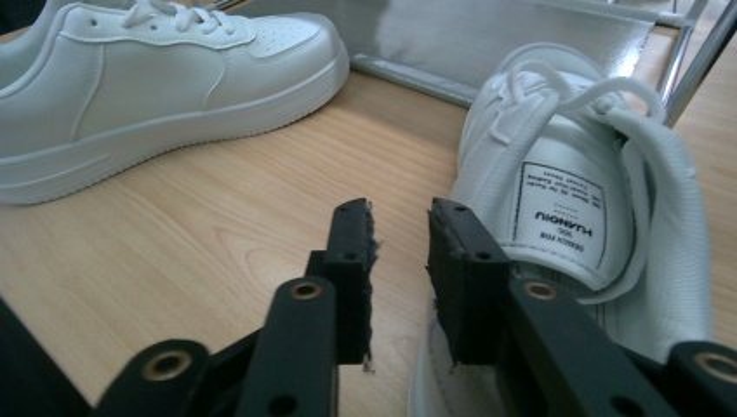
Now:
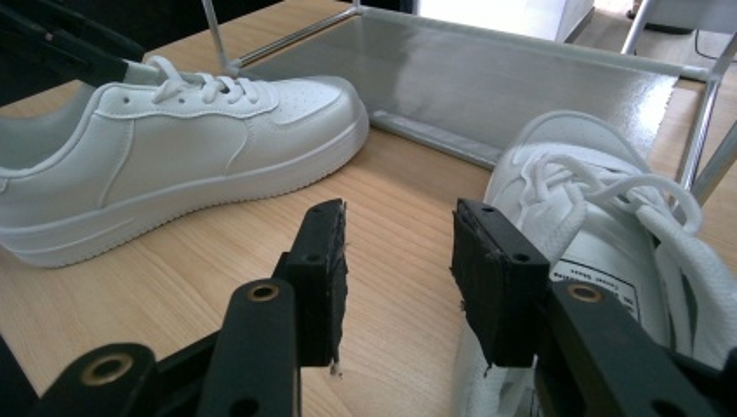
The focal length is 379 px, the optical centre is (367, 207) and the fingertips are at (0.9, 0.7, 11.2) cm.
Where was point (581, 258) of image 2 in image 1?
[551, 161]
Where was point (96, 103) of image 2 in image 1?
[61, 23]
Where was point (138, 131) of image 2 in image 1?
[108, 56]
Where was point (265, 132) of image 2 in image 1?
[242, 66]
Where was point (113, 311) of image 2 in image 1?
[93, 243]
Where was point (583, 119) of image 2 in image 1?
[561, 50]
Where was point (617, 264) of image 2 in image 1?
[587, 169]
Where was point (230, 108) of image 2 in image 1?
[205, 38]
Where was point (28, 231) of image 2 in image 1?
out of view
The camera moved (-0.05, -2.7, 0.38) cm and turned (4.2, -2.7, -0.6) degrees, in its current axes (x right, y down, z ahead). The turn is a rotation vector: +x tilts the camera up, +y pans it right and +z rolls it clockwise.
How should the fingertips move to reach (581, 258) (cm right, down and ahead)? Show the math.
Match in image 1: (551, 161)
Lens distortion: small
Corrected for the turn = (551, 161) rotated by (-4.2, 2.7, 0.6) degrees = (573, 190)
Disparity in y = 190 - 258 = -68 px
Pixels from centre = 190 - 207 = -17 px
Depth = (focal length · move down - pixels from centre · move ahead) / disparity = (379 · (-2.7) - (-17) · 0.38) / (-68) = (-1023.3 - (-6.46)) / (-68) = -1016.84 / (-68) = 15.0 cm
Right of the camera = (x - centre x) · depth / focal length = (581 - 367) · 15.0 / 379 = 8.5 cm
Down from the camera = (y - centre y) · depth / focal length = (258 - 207) · 15.0 / 379 = 2.0 cm
Offset = (right, down, depth) - fingertips = (8.5, 2.0, 15.0) - (0.9, 0.7, 11.2) = (7.6, 1.3, 3.8) cm
If I closed now, would that point be between the fingertips? no
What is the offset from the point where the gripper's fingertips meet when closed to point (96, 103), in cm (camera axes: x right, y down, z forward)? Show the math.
Match in image 1: (61, 23)
Lens distortion: small
Corrected for the turn = (61, 23) rotated by (-4.2, 2.7, 0.6) degrees = (100, 59)
Disparity in y = 59 - 103 = -44 px
Pixels from centre = 59 - 207 = -148 px
Depth = (focal length · move down - pixels from centre · move ahead) / disparity = (379 · (-2.7) - (-148) · 0.38) / (-44) = (-1023.3 - (-56.24)) / (-44) = -967.06 / (-44) = 22.0 cm
Right of the camera ≈ -16.0 cm
Down from the camera ≈ -6.1 cm
Offset = (right, down, depth) - fingertips = (-16.0, -6.1, 22.0) - (0.9, 0.7, 11.2) = (-16.9, -6.8, 10.8) cm
If I closed now, would that point be between the fingertips? no
